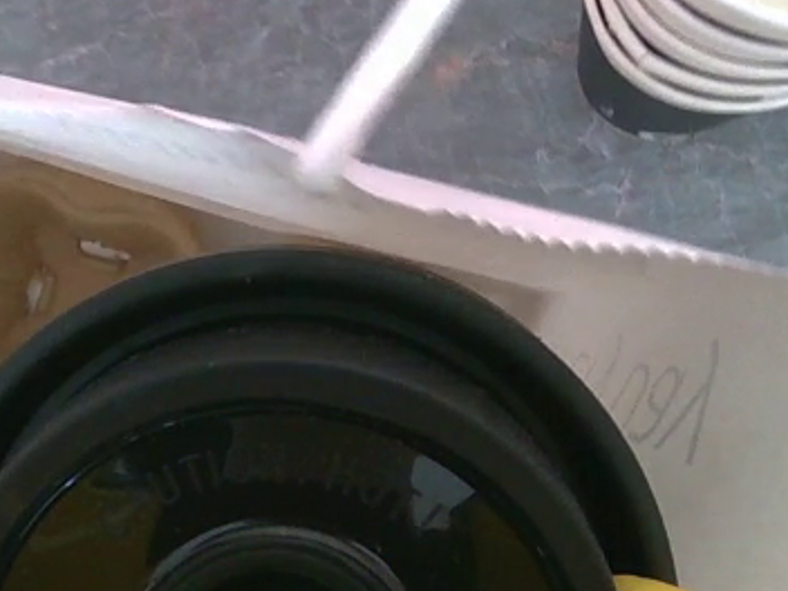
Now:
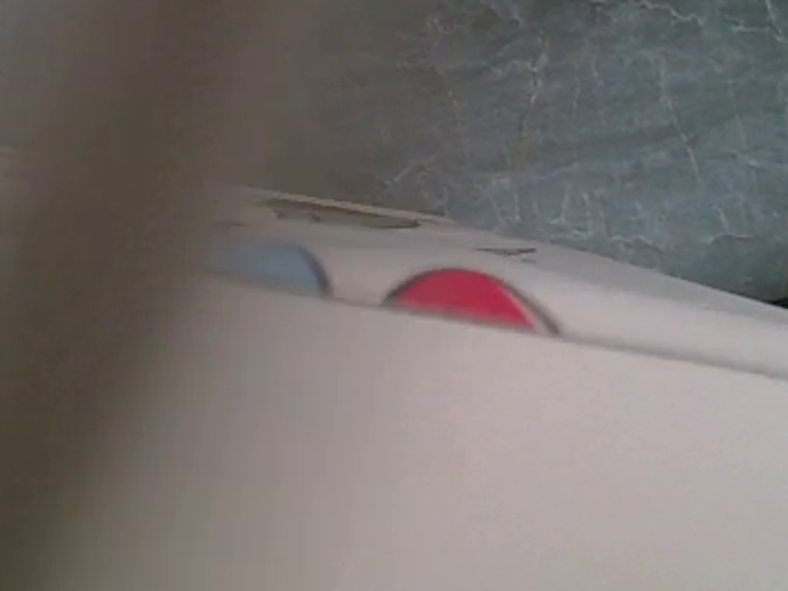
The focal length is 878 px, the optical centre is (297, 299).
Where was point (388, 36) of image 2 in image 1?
[506, 163]
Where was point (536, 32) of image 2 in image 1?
[620, 164]
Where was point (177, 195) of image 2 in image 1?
hidden
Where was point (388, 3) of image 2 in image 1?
[508, 139]
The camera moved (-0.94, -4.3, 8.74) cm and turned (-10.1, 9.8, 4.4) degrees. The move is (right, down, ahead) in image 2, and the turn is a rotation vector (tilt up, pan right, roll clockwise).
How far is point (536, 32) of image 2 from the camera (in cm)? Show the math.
In image 1: (620, 164)
Lens distortion: small
Without the rotation = (620, 164) rotated by (10.1, -9.8, -4.4) degrees = (451, -10)
Shift in x = 451 - 536 = -85 px
Pixels from centre = 451 - 297 = 154 px
Depth = (focal length * move right - pixels from centre * move ahead) / shift = (878 * (-0.94) - 154 * 8.74) / (-85) = (-825.32 - 1345.96) / (-85) = -2171.28 / (-85) = 25.5 cm
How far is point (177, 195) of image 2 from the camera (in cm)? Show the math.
In image 1: hidden, so can't triangulate
Depth by eye ~ 26.5 cm
